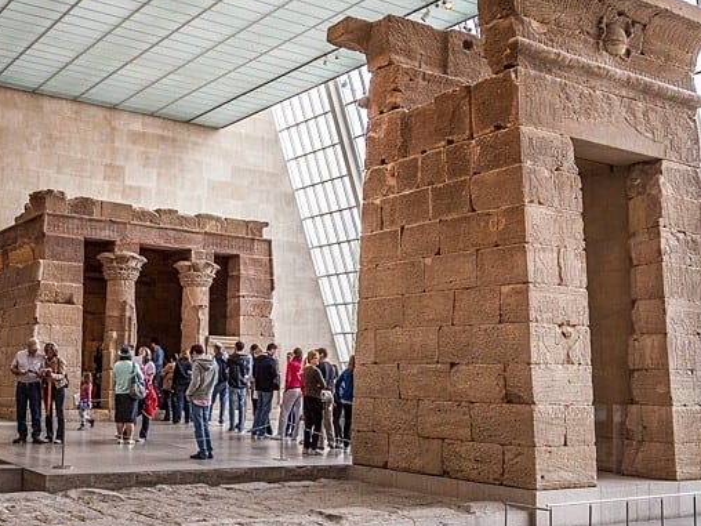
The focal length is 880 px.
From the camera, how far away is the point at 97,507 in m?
8.17

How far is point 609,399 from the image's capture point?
1108cm

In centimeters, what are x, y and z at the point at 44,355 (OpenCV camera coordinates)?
(-461, 140, 1352)

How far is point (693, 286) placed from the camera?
10.6 m

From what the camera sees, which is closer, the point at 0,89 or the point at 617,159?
the point at 617,159

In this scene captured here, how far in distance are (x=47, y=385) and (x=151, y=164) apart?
19.2 m

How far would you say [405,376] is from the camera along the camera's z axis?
10572 mm

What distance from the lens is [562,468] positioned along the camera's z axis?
898 centimetres

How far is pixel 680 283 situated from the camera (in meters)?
10.5

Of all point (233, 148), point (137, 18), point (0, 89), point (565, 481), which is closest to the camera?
point (565, 481)

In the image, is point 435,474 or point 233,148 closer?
point 435,474

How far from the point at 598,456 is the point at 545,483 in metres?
2.68

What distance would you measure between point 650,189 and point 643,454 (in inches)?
125

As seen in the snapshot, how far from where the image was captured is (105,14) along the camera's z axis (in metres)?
22.4

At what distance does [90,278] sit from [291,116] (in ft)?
43.6

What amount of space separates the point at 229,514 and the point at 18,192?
22.7 m

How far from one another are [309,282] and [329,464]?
23239 mm

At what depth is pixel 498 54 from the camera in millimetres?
9668

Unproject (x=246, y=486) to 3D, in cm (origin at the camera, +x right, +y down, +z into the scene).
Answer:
(-115, 248, 986)

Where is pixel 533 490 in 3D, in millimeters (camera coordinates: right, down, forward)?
(1806, 2247, 8699)

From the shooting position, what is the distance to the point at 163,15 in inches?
885

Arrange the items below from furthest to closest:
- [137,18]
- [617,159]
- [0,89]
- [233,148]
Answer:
[233,148], [0,89], [137,18], [617,159]

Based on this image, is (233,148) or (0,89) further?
(233,148)
